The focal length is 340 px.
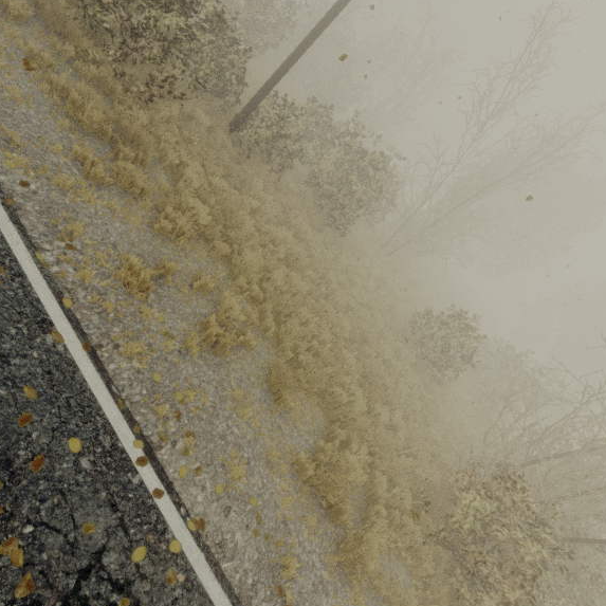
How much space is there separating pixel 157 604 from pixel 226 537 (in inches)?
43.4

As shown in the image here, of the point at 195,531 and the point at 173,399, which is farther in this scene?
the point at 173,399

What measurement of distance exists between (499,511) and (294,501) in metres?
4.98

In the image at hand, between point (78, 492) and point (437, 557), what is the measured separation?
7743mm

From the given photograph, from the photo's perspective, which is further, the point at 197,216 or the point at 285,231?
the point at 285,231

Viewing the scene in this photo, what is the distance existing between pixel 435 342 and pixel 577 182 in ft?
90.4

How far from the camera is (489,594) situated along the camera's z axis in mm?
6681

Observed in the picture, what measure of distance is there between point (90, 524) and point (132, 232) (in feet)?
14.1

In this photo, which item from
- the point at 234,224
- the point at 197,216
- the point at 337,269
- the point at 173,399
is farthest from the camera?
the point at 337,269

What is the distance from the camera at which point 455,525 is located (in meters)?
7.05

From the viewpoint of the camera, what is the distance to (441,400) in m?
12.5

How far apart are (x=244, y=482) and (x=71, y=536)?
229 cm

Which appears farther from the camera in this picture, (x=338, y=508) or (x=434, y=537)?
(x=434, y=537)

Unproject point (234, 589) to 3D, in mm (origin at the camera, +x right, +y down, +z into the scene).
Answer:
(-813, 3362, 4084)

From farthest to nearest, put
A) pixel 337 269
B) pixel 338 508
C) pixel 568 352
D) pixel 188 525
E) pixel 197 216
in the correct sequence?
pixel 568 352 > pixel 337 269 > pixel 197 216 > pixel 338 508 > pixel 188 525

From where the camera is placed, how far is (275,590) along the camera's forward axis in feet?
14.7

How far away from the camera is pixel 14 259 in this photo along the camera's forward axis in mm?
3928

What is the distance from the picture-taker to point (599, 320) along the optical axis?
32661mm

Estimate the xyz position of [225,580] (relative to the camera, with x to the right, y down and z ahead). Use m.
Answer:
(-0.90, 3.22, 4.03)

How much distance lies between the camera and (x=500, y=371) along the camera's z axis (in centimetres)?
1844

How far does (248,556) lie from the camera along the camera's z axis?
14.6 ft

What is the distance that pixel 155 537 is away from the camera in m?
3.62
